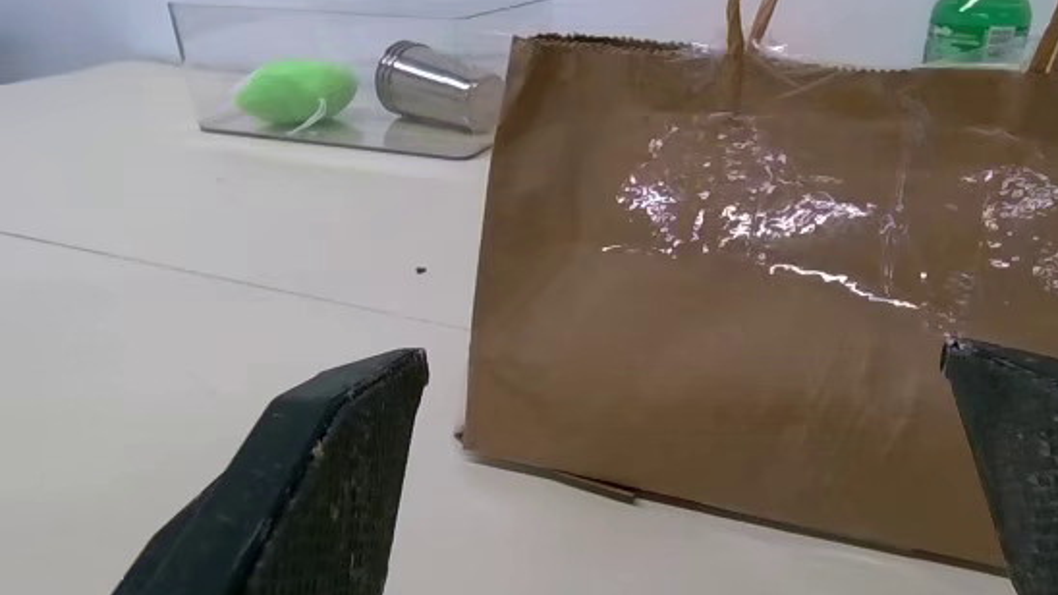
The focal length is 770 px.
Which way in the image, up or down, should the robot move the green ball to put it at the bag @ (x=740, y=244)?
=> Down
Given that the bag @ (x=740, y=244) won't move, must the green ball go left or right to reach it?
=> Right
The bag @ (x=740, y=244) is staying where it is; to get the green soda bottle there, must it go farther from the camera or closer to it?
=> Closer
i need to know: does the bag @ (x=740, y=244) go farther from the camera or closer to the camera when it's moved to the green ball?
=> Farther
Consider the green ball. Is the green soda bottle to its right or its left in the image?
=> Right
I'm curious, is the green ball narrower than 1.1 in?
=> Nope
